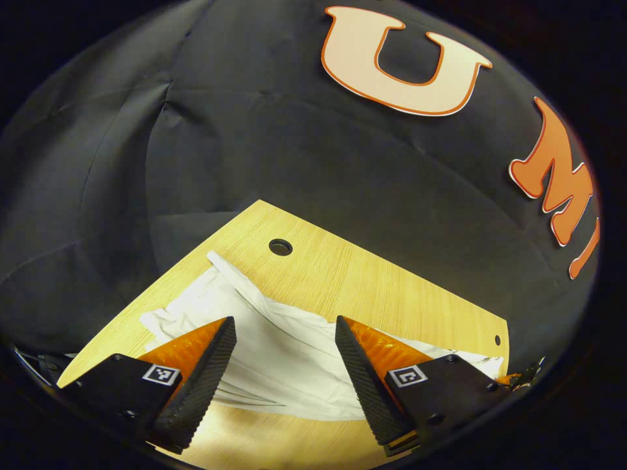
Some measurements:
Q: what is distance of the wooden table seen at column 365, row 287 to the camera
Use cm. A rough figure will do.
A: 48 cm.
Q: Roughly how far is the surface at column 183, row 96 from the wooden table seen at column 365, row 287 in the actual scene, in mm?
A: 674 mm.
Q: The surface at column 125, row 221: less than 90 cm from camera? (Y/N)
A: Y.
